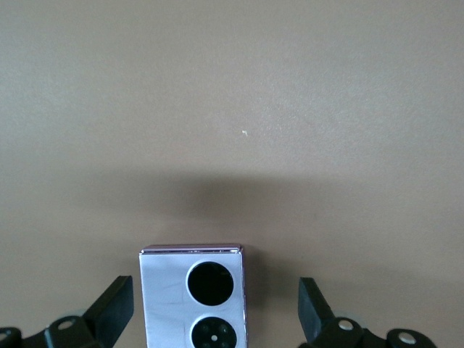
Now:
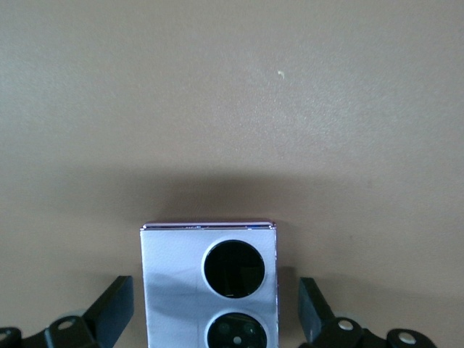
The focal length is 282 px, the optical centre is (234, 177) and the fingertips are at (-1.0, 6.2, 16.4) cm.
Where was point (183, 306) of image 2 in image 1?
[172, 312]
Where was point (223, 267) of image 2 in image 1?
[202, 282]
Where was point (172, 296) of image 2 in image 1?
[164, 304]
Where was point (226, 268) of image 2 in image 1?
[205, 282]
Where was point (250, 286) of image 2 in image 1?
[223, 296]
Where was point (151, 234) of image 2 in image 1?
[147, 257]
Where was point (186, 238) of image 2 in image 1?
[174, 260]
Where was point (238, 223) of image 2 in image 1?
[214, 248]
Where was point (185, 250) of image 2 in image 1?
[173, 269]
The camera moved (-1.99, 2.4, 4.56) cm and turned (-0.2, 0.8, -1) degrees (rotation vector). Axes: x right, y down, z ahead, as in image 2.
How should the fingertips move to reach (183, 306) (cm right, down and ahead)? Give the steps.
In image 1: (172, 312)
Lens distortion: small
Without the rotation = (172, 312) rotated by (0.2, -0.8, 1) degrees = (166, 310)
Parallax in x = 166 − 183 = -17 px
Pixels from centre = 166 − 234 = -68 px
Depth = (focal length × move right − pixels from centre × move ahead) ÷ parallax = (282 × (-1.99) − (-68) × 4.56) ÷ (-17) = (-561.18 − (-310.08)) ÷ (-17) = -251.1 ÷ (-17) = 14.8 cm
Right of the camera = (x − centre x) × depth ÷ focal length = (183 − 234) × 14.8 ÷ 282 = -2.7 cm
Down from the camera = (y − centre y) × depth ÷ focal length = (306 − 177) × 14.8 ÷ 282 = 6.8 cm
From the fingertips = (right, down, depth) − fingertips = (-2.7, 6.8, 14.8) − (-1.0, 6.2, 16.4) = (-1.7, 0.6, -1.6) cm
Between the fingers? yes
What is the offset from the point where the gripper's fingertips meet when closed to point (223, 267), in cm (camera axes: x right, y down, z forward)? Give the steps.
In image 1: (202, 282)
Lens distortion: small
Without the rotation = (202, 282) rotated by (0.2, -0.8, 1) degrees = (196, 280)
Parallax in x = 196 − 223 = -27 px
Pixels from centre = 196 − 234 = -38 px
Depth = (focal length × move right − pixels from centre × move ahead) ÷ parallax = (282 × (-1.99) − (-38) × 4.56) ÷ (-27) = (-561.18 − (-173.28)) ÷ (-27) = -387.9 ÷ (-27) = 14.4 cm
Right of the camera = (x − centre x) × depth ÷ focal length = (223 − 234) × 14.4 ÷ 282 = -0.6 cm
Down from the camera = (y − centre y) × depth ÷ focal length = (267 − 177) × 14.4 ÷ 282 = 4.6 cm
From the fingertips = (right, down, depth) − fingertips = (-0.6, 4.6, 14.4) − (-1.0, 6.2, 16.4) = (0.4, -1.6, -2.0) cm
Between the fingers? maybe
